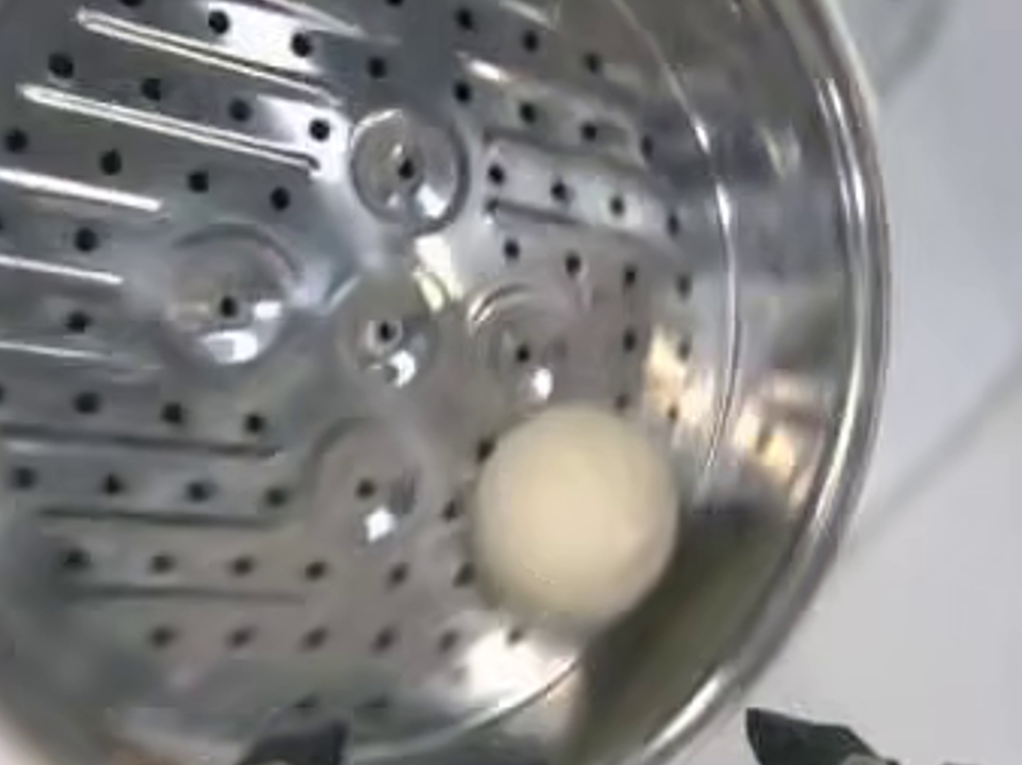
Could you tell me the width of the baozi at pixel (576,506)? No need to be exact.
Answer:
72 mm.
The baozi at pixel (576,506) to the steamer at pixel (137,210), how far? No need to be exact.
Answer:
156 mm.
